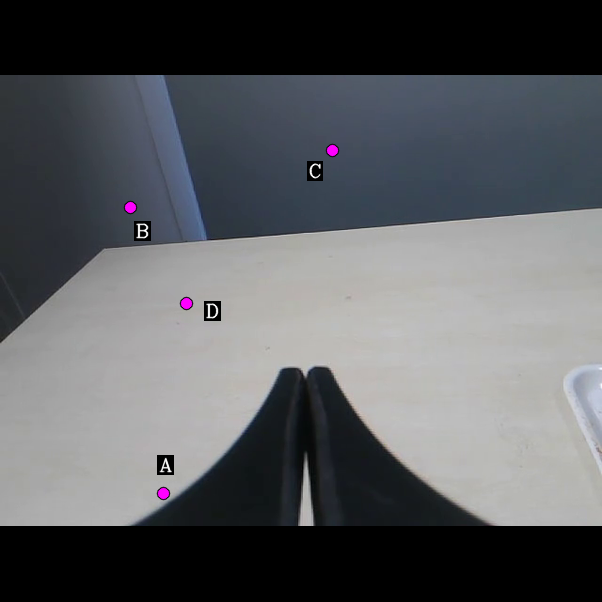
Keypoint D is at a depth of 57.5 centimeters.
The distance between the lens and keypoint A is 33.7 centimeters.
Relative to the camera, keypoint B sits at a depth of 102.1 centimeters.
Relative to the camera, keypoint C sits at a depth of 92.6 centimeters.
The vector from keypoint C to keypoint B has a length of 45.7 centimeters.
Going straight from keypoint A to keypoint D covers 27.2 centimeters.
